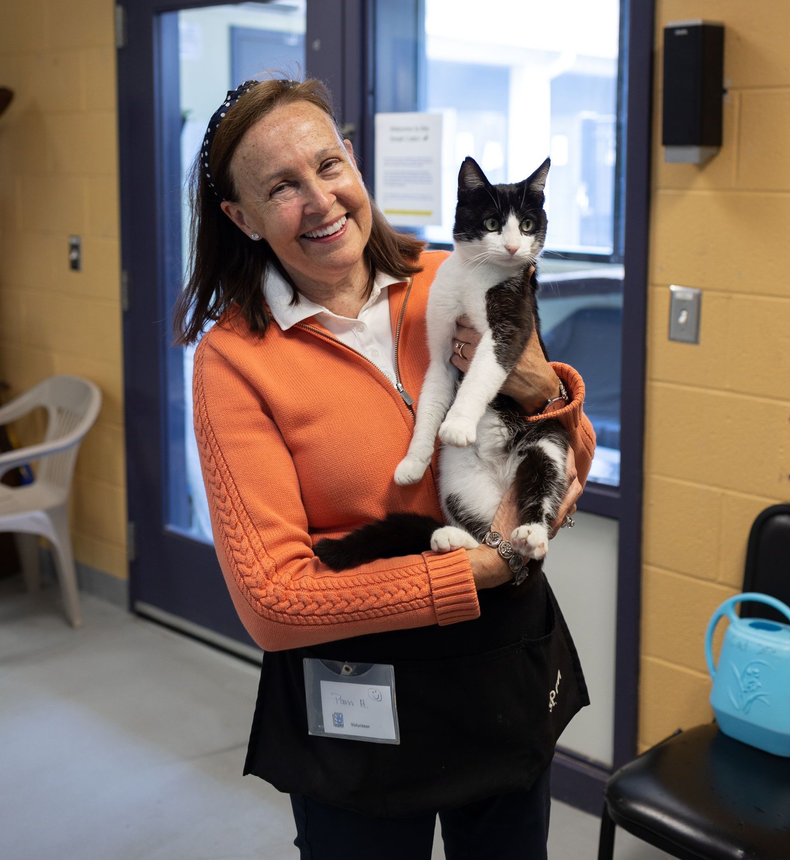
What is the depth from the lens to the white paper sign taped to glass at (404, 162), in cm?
258.2
